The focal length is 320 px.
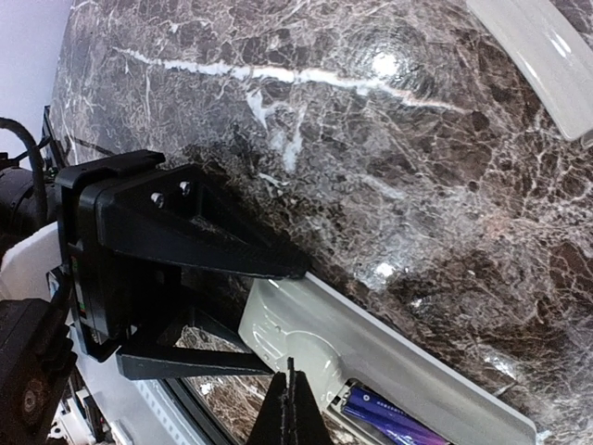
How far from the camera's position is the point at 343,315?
0.354 feet

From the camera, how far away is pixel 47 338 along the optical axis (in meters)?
0.075

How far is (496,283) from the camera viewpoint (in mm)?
87

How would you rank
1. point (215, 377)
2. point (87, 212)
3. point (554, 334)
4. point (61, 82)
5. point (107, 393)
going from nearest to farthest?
1. point (554, 334)
2. point (87, 212)
3. point (215, 377)
4. point (61, 82)
5. point (107, 393)

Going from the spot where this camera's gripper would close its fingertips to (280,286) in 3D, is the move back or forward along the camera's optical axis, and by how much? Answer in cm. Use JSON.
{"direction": "forward", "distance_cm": 2.6}

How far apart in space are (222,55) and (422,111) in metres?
0.104

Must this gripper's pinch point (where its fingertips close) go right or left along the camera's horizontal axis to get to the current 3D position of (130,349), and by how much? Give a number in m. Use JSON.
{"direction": "left", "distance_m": 0.074}

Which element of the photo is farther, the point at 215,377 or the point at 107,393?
the point at 107,393

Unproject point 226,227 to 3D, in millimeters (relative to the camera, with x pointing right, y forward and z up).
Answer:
(-27, 140, -2)

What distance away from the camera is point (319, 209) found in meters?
0.124

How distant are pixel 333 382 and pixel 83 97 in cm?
35.8

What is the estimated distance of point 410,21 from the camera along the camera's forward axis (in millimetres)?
89

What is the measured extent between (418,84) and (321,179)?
51mm

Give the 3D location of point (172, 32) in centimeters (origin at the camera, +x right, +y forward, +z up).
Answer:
(-7.3, 16.8, 12.1)

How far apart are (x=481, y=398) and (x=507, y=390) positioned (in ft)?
0.043

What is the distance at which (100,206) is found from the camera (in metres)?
0.097

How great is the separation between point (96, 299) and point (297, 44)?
0.135 meters

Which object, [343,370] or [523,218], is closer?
[523,218]

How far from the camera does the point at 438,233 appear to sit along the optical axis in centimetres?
9.7

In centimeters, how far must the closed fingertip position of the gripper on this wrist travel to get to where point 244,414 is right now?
11.9

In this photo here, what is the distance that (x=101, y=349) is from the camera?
0.136 meters

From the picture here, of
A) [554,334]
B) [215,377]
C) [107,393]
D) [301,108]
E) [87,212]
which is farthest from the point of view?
[107,393]

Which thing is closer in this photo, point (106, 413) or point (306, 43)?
point (306, 43)

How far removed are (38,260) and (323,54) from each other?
0.143 metres

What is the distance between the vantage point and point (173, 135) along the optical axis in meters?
0.178

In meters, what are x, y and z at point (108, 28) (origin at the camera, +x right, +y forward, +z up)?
(-0.171, 0.231, 0.187)

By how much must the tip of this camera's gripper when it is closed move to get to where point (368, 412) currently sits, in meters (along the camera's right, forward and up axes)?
(0.029, 0.004, -0.016)
